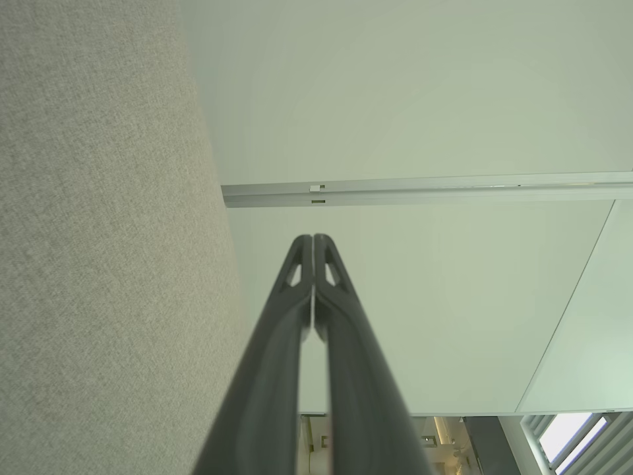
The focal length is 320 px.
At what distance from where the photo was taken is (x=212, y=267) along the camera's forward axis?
38.0cm

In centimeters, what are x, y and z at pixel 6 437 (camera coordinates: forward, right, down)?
(13.1, -13.6, 8.9)

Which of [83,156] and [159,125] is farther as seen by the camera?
[159,125]

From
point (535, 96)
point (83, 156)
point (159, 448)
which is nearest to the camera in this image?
point (83, 156)

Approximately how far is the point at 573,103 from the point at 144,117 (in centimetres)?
67.5

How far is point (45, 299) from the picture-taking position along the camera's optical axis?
0.497 feet

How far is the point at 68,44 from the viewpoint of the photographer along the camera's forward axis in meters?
0.166

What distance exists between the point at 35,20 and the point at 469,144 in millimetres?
657

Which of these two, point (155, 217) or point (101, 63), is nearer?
point (101, 63)

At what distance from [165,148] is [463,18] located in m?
0.535

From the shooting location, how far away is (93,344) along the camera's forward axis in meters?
0.183

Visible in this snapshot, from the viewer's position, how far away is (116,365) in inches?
7.97

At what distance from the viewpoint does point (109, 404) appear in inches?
7.71

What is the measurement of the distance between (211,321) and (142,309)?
144 millimetres

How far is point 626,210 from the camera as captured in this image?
68.6 centimetres

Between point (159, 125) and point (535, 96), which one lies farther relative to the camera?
point (535, 96)

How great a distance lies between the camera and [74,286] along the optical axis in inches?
6.68

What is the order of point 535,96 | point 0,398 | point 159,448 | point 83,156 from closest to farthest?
point 0,398 < point 83,156 < point 159,448 < point 535,96

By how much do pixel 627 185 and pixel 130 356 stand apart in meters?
0.883

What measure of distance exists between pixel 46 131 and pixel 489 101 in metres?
0.644

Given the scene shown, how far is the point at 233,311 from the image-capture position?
45.5 centimetres

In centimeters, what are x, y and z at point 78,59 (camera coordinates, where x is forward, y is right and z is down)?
(17.2, -13.7, -10.2)

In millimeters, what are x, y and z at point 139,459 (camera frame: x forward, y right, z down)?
(223, -126, 159)
